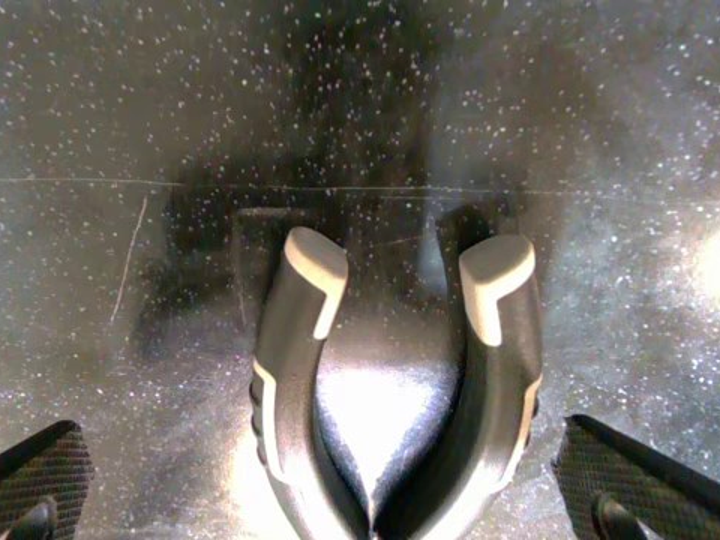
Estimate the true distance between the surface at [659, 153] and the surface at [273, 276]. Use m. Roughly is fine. 0.08m.
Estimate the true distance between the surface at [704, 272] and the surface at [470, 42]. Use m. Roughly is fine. 0.07m.
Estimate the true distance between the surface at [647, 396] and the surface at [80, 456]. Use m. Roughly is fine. 0.13m.
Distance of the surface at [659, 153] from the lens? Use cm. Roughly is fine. 10cm.
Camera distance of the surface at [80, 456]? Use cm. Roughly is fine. 9cm.
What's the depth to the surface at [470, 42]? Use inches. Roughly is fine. 3in.
